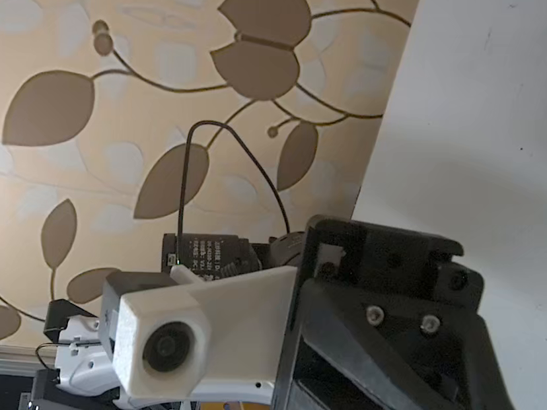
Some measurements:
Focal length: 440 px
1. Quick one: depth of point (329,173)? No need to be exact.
approximately 76 centimetres
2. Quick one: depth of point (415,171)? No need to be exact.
approximately 59 centimetres
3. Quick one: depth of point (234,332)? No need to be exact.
approximately 20 centimetres
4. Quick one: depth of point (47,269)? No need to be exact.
approximately 69 centimetres
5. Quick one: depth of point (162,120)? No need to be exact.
approximately 66 centimetres
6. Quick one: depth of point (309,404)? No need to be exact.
approximately 18 centimetres
